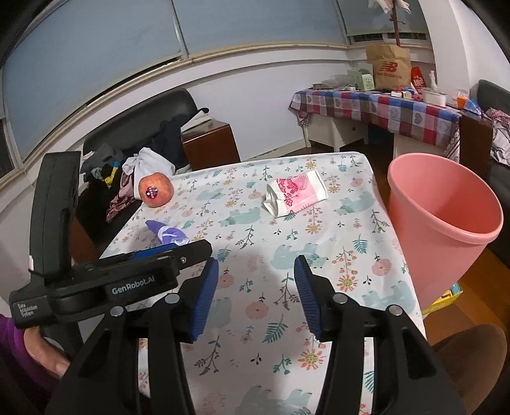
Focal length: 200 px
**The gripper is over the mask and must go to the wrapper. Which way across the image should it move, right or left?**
Right

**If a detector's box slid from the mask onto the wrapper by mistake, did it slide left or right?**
Right

